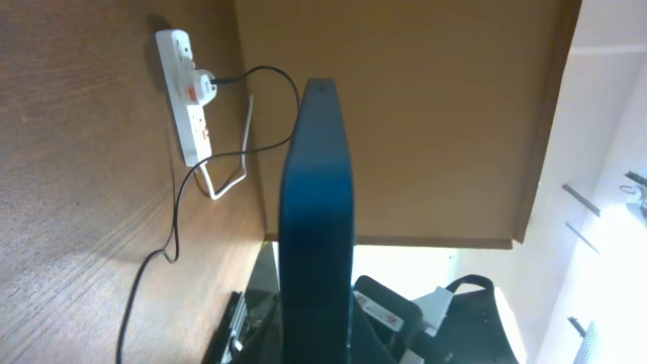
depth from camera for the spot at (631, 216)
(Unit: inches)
Depth: 89.0 in.
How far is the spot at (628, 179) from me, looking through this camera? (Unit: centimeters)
About 235.2 cm from the camera.
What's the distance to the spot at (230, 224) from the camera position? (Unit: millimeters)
It's 735 mm away.
